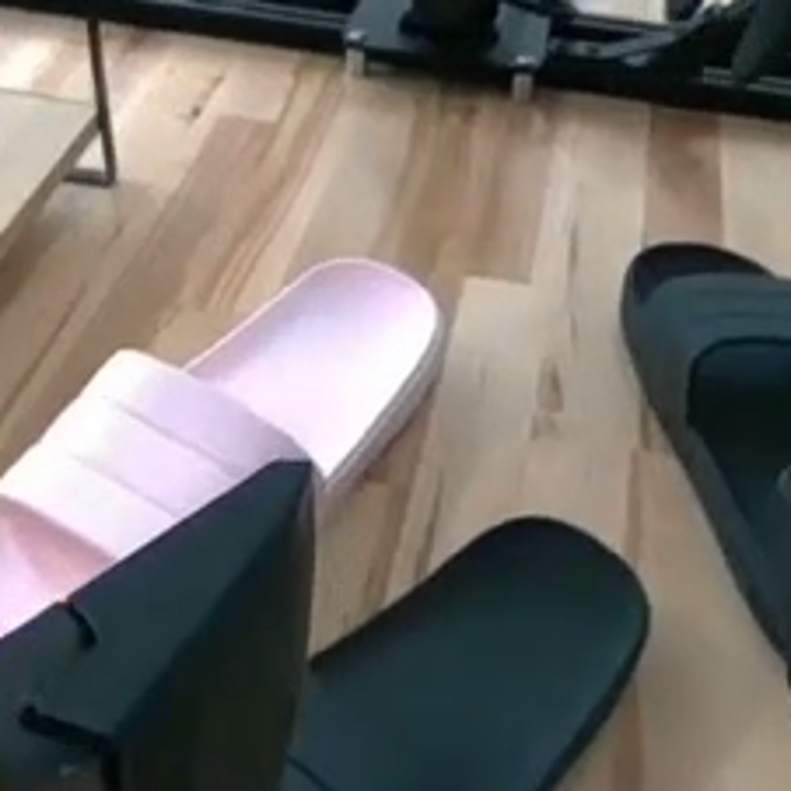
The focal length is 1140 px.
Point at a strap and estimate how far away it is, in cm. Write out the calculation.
Location: (159, 439)
Edges: (81, 543), (222, 391)
Size in pixels = sqrt((222 - 81)**2 + (543 - 391)**2) = 207 px
True size ~ 7.1 cm
Depth = focal length * true size / size in pixels = 1140 * 7.1 / 207 = 39.1 cm
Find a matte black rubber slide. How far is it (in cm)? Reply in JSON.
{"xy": [456, 712], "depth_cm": 37.1}
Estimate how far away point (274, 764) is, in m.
0.092
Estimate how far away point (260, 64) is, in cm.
73.3
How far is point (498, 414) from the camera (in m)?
0.514
